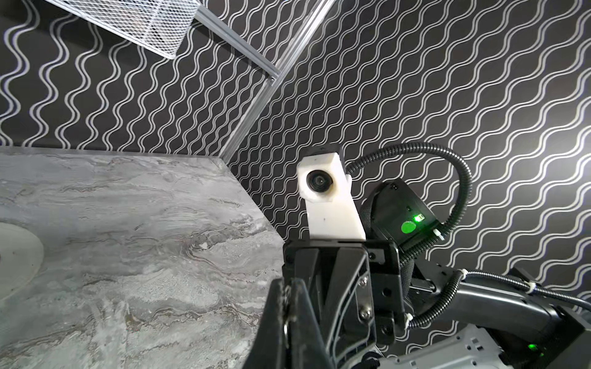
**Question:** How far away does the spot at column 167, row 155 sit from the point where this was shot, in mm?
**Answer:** Around 675 millimeters.

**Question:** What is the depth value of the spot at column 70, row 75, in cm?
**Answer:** It's about 40.7 centimeters away.

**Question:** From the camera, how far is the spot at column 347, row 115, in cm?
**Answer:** Somewhere near 67.2 centimeters.

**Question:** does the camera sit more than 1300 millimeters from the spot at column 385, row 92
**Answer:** no

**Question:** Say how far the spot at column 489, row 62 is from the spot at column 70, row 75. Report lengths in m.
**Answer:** Around 0.926 meters.

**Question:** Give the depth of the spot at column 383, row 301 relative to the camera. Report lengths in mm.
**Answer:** The spot at column 383, row 301 sits about 165 millimeters away.

